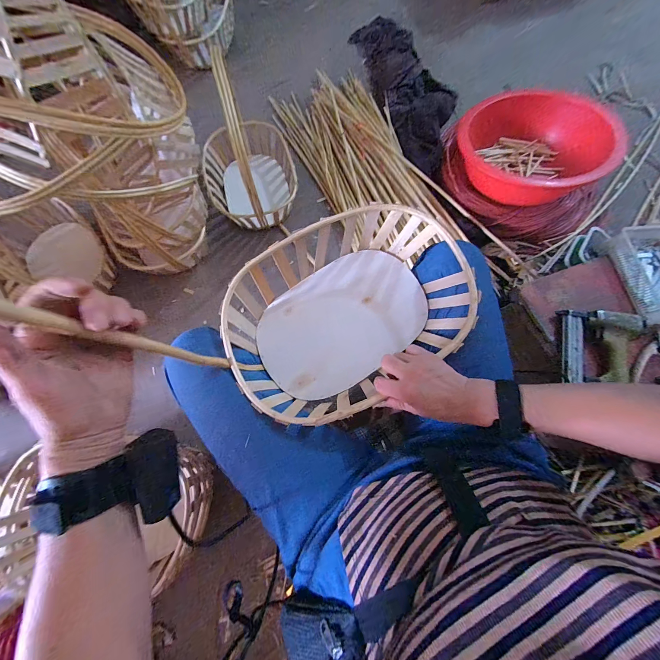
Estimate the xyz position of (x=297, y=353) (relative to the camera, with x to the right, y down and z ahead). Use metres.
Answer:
(-0.059, 0.043, 0.522)

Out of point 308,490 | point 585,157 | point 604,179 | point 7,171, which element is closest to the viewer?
point 308,490

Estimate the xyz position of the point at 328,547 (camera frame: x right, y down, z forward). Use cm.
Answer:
(-0.1, 27.1, 35.2)

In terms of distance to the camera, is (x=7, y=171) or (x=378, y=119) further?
(x=378, y=119)

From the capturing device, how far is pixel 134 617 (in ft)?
0.73

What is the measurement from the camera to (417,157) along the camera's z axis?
3.316 ft

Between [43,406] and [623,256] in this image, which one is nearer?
[43,406]

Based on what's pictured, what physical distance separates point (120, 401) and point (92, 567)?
4.74 inches

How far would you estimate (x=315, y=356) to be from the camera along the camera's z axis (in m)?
0.52

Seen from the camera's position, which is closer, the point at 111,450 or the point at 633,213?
the point at 111,450

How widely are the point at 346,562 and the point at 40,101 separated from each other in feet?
2.50

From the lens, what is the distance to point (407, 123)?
41.33 inches

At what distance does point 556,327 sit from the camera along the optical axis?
0.62 metres

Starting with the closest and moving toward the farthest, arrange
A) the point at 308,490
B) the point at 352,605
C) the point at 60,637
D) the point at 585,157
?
the point at 60,637 < the point at 352,605 < the point at 308,490 < the point at 585,157

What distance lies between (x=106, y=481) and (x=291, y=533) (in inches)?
9.80

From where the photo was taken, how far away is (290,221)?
1042 millimetres

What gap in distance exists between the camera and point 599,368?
0.60m

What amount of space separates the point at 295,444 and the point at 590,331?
2.188 feet

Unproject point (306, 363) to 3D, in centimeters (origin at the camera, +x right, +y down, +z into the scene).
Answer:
(-4.3, 6.2, 51.8)

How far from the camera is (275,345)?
521 mm

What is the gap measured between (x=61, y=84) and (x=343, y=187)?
2.492ft

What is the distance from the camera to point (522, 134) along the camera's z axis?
1009mm

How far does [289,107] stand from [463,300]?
1160 millimetres
